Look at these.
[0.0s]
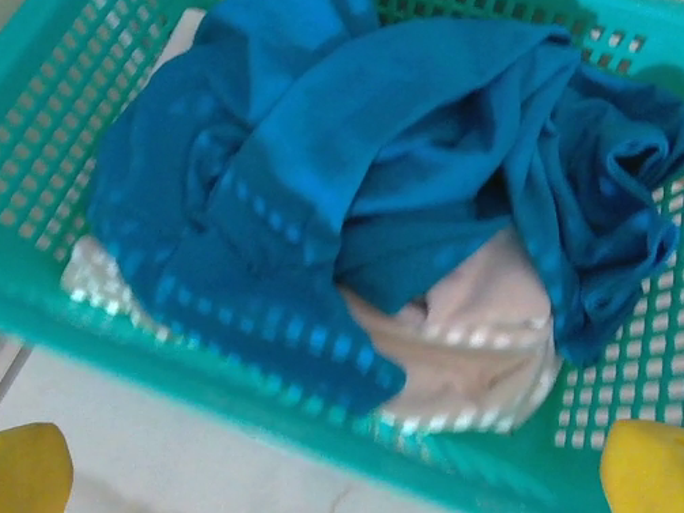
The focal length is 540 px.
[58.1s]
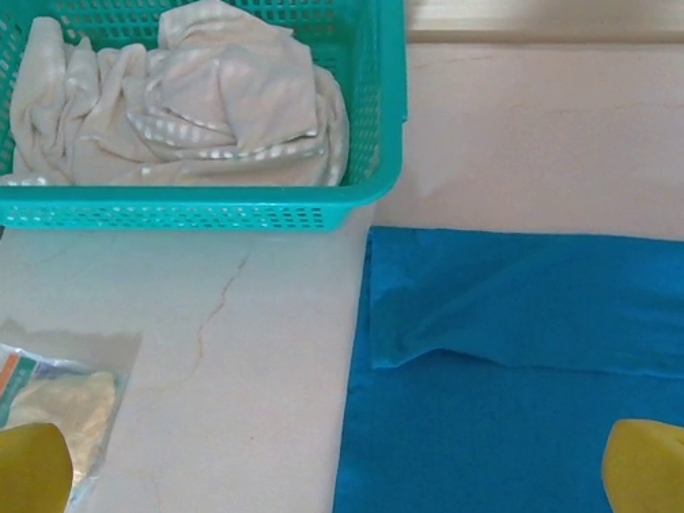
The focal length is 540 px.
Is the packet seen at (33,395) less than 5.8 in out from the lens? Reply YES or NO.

NO

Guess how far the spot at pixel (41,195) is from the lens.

roughly 12.3 in

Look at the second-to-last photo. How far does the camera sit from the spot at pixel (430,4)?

roughly 11.7 in

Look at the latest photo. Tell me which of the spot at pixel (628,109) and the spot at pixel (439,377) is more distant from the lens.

the spot at pixel (628,109)

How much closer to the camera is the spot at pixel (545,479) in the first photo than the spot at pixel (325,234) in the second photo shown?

6.5 in

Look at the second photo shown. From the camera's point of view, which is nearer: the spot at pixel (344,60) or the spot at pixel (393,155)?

the spot at pixel (393,155)

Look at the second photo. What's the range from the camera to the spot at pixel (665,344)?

roughly 14.5 in

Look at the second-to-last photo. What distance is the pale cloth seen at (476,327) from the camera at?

roughly 10.3 in

